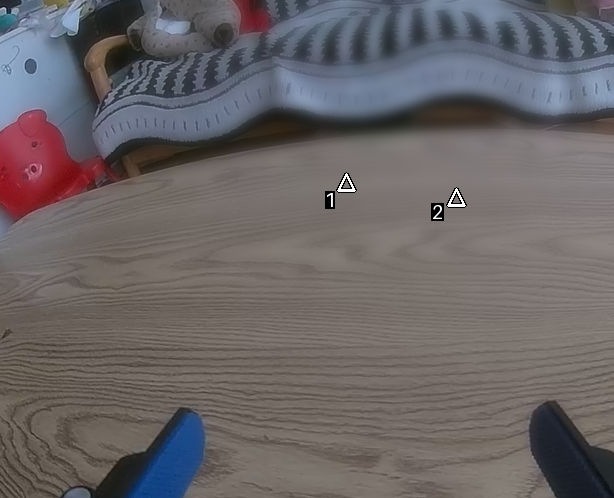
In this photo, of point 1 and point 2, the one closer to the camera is point 2.
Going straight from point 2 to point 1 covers 107 mm.
